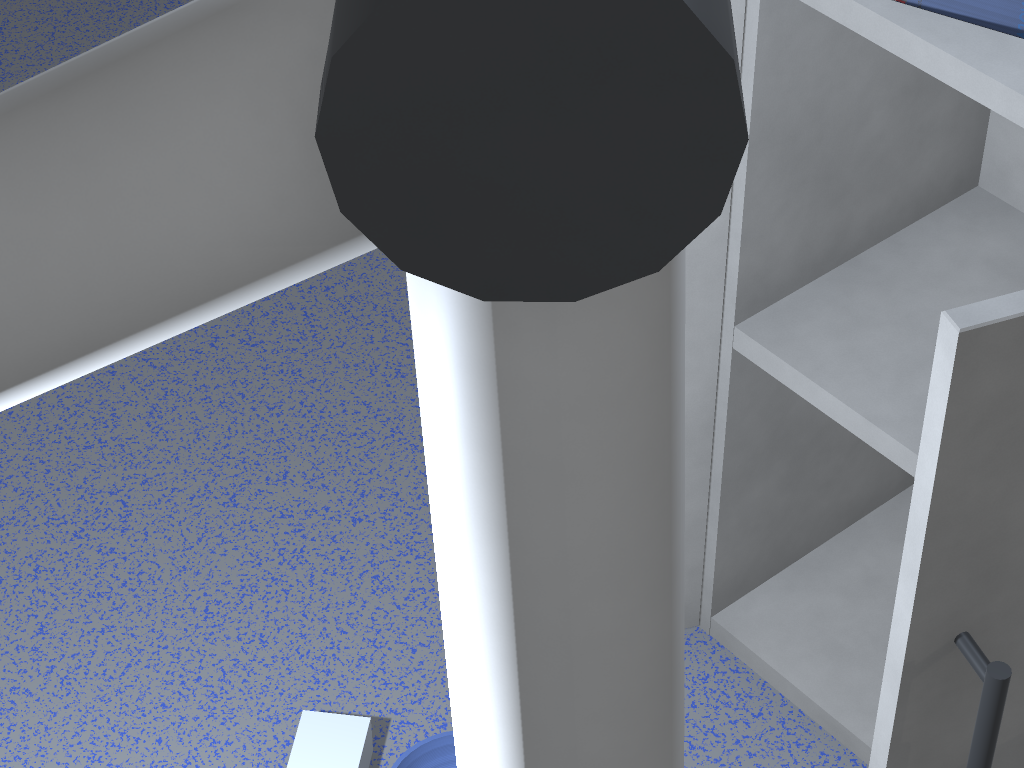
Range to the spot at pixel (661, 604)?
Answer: Around 0.73 m.
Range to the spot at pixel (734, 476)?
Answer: Around 1.34 m.
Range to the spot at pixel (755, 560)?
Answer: Around 1.41 m.
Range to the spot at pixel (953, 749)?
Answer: Around 1.07 m.
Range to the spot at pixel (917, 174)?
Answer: Around 1.29 m.
